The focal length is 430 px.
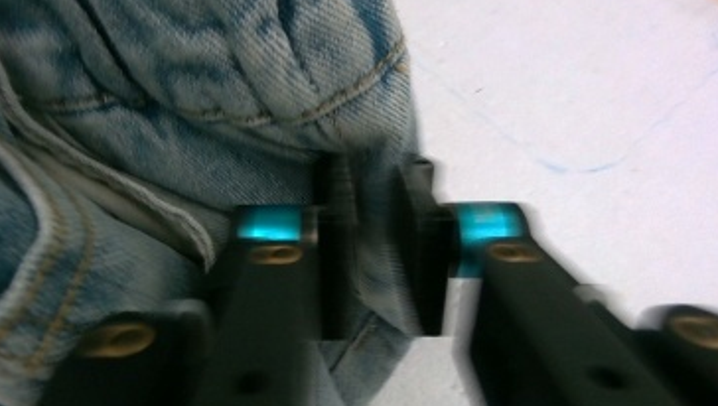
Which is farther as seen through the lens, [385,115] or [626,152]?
[626,152]

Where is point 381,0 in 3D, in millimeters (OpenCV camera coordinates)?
(5, -50, 107)

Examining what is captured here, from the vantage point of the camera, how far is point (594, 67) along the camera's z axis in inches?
10.13

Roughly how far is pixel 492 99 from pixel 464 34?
5.3 centimetres

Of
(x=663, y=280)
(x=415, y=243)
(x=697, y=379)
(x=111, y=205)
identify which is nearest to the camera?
(x=697, y=379)

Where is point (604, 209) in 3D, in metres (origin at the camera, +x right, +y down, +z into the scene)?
(0.115, 0.003, 0.208)

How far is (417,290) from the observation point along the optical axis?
95mm

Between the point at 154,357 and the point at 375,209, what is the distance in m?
0.074

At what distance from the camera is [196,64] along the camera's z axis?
113 millimetres

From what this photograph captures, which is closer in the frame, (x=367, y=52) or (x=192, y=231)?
(x=367, y=52)

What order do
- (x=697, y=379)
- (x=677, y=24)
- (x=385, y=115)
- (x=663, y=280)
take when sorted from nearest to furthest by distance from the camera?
(x=697, y=379) → (x=385, y=115) → (x=663, y=280) → (x=677, y=24)

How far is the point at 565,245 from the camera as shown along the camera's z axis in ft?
0.642

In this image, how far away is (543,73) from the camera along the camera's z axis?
25.1cm

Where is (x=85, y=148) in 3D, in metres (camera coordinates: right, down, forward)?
(-0.092, -0.018, 0.139)

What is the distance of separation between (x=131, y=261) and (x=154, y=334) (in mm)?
79

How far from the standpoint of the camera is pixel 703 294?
190 mm

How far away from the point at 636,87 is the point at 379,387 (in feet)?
0.728

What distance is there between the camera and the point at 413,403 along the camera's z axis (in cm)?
15.6

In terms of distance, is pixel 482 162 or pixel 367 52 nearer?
pixel 367 52

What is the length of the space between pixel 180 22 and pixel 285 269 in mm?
76

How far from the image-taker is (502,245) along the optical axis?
81mm

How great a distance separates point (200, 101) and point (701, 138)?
0.833 ft

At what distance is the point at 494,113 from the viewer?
23.2cm
